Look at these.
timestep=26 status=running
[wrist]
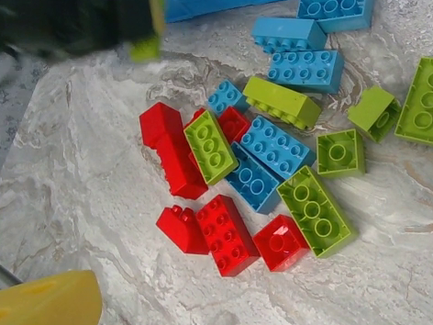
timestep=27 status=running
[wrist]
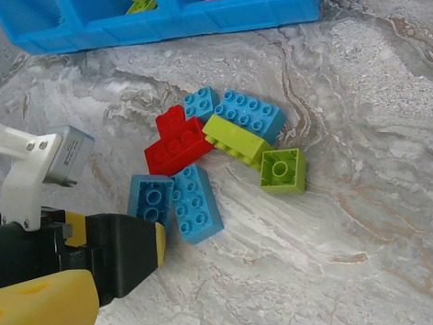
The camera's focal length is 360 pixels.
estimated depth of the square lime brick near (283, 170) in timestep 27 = 295 mm
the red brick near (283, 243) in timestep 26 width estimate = 35 mm
